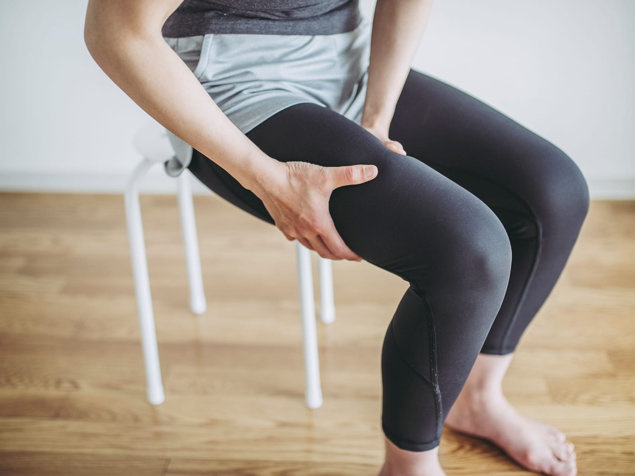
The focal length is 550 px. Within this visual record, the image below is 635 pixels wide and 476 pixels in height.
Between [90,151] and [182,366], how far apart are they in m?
0.91

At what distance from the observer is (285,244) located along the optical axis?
1.46 metres

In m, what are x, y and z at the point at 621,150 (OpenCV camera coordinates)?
(0.85, -0.25, 1.55)

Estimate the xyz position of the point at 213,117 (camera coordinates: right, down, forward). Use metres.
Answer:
(-0.11, -0.13, 0.59)

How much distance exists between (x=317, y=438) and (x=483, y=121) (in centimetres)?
55

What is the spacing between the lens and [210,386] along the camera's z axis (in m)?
1.01

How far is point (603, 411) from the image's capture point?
923 mm

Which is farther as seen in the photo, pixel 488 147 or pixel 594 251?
pixel 594 251

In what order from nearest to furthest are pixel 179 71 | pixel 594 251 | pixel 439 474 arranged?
1. pixel 179 71
2. pixel 439 474
3. pixel 594 251

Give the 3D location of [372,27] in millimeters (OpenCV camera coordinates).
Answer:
(80, -304, 801)

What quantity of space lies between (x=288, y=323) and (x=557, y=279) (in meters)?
0.57

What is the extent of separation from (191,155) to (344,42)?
0.26 metres

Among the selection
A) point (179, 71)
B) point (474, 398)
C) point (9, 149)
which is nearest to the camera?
point (179, 71)

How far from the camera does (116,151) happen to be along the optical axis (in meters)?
1.67

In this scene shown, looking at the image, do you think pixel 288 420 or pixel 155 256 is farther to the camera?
pixel 155 256

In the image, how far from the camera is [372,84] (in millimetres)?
762

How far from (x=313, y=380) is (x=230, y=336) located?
27 centimetres

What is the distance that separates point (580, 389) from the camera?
969 millimetres

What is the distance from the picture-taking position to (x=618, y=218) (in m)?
1.51

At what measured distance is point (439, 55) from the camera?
58.1 inches

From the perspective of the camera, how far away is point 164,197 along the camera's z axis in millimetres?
1716

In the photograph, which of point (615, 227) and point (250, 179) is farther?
point (615, 227)

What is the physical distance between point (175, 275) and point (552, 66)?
111cm
